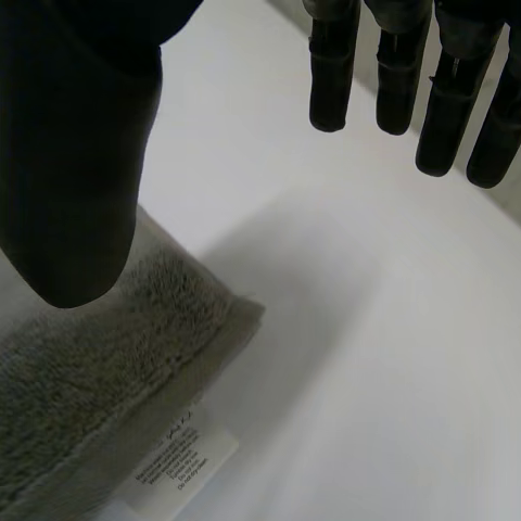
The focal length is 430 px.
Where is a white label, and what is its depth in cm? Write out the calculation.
Position in the image: (179, 461)
Endpoints: (155, 448), (200, 489)
Size in the image = sqrt((200 - 155)^2 + (489 - 448)^2) = 61 px
Physical size ≈ 2.6 cm
Distance = focal length * physical size / size in the image = 430 * 2.6 / 61 = 18.3 cm
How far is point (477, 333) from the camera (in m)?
0.368
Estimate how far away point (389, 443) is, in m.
0.248
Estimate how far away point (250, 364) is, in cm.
22.5
